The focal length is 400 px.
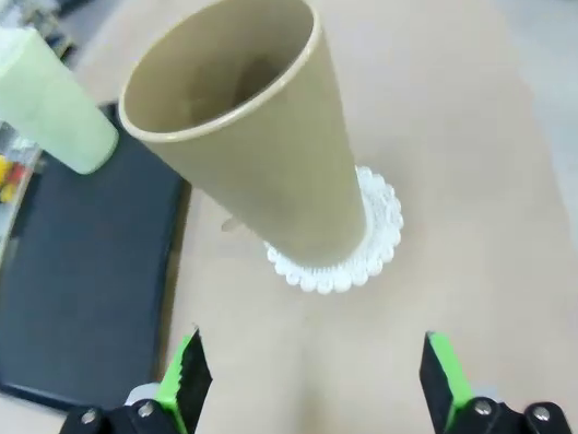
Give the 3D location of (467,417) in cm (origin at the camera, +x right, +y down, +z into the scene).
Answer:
(4.4, 4.9, 8.3)

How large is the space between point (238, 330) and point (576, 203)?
1.216 metres

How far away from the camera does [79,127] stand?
1.153 ft

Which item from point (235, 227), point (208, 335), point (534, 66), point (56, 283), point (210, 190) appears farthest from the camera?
point (534, 66)

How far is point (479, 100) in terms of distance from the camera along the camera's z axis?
0.911ft

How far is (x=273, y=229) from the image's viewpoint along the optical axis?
198mm

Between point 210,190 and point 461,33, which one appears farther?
point 461,33

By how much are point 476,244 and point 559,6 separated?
1959mm

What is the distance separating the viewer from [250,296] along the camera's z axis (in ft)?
0.881

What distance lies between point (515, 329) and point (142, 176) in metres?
0.331

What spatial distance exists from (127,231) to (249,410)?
0.190 m

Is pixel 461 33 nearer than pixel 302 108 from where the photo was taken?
No

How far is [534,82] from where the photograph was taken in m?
1.259

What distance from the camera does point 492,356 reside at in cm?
19.9

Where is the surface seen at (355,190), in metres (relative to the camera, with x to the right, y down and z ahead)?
(0.037, -0.015, 0.217)

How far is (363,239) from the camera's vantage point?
25.9 cm

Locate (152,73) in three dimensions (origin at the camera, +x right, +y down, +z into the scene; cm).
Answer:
(-6.2, -6.5, 16.5)

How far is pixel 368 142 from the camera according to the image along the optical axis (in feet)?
0.964

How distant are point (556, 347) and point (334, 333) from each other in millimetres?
138

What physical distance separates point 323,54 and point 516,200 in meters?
0.178

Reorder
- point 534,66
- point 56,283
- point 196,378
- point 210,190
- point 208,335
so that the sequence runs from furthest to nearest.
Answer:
point 534,66
point 56,283
point 208,335
point 210,190
point 196,378

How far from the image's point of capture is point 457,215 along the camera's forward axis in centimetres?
24.4

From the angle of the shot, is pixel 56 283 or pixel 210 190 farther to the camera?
pixel 56 283
